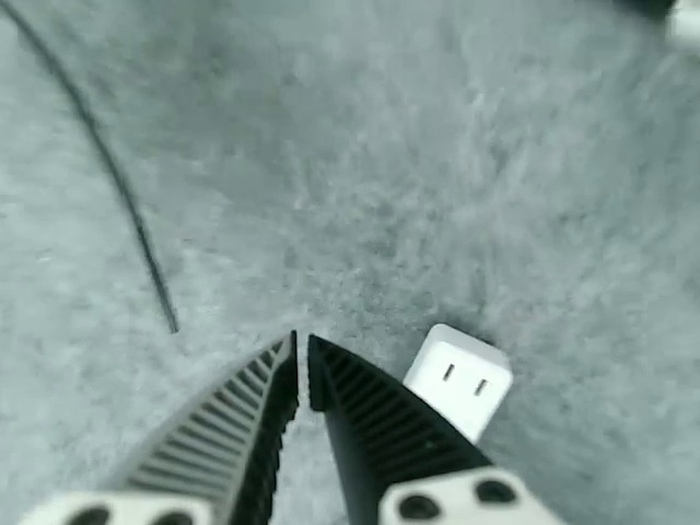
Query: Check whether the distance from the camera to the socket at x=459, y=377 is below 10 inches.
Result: yes
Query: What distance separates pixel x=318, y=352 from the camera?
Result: It's 4.7 inches away.
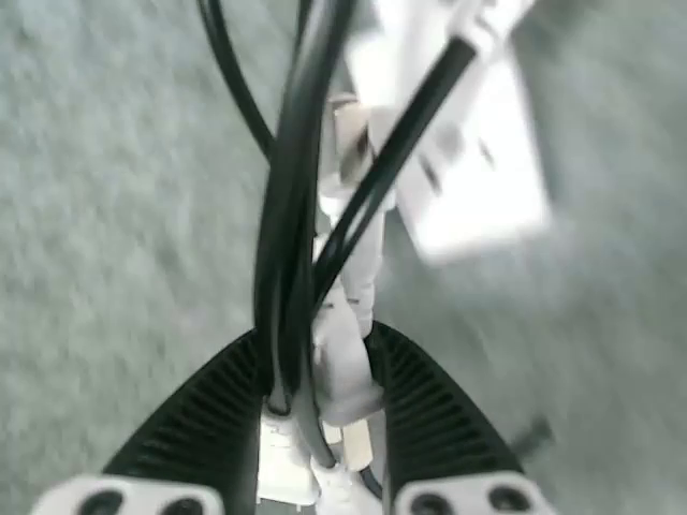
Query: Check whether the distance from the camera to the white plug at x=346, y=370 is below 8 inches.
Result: yes
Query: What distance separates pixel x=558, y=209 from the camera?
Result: It's 4.9 inches away.
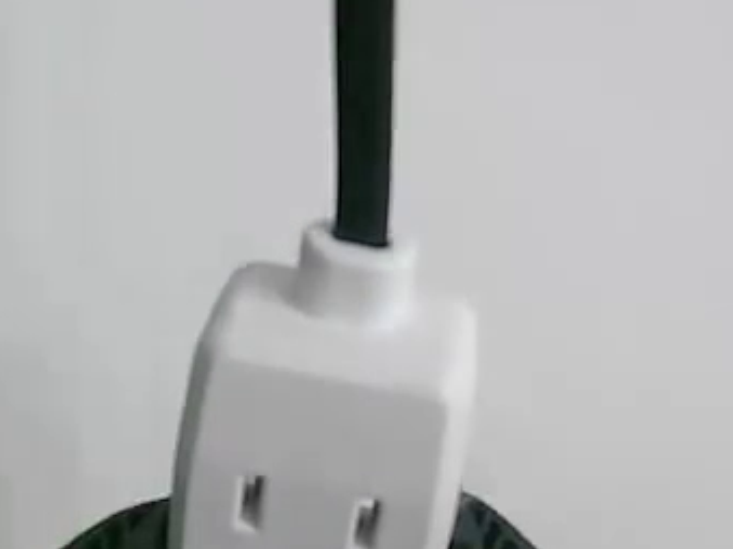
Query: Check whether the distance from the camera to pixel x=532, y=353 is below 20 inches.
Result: yes
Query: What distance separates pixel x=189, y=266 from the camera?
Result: It's 11.3 inches away.
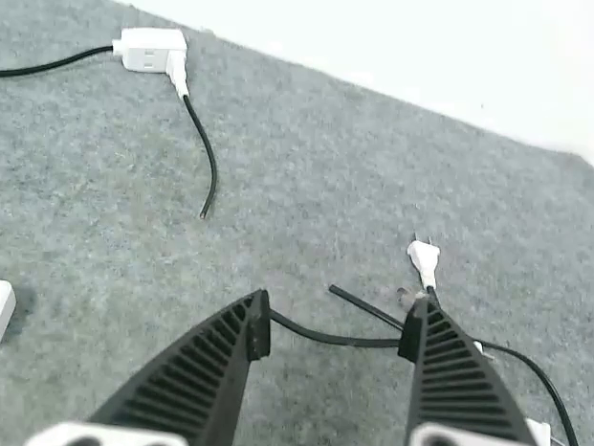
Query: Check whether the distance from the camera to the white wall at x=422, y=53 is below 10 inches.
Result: no
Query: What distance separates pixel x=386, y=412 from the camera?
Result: It's 9.7 inches away.
